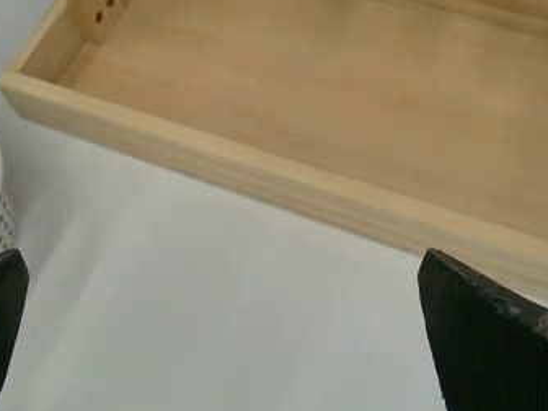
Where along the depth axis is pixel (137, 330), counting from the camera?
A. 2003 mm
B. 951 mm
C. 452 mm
C. 452 mm

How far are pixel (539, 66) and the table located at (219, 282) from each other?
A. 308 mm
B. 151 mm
A. 308 mm

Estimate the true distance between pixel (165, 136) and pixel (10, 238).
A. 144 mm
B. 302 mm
A. 144 mm

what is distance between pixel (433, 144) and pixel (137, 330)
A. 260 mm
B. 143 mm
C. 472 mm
A. 260 mm

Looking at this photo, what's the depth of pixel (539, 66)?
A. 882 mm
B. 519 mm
B. 519 mm

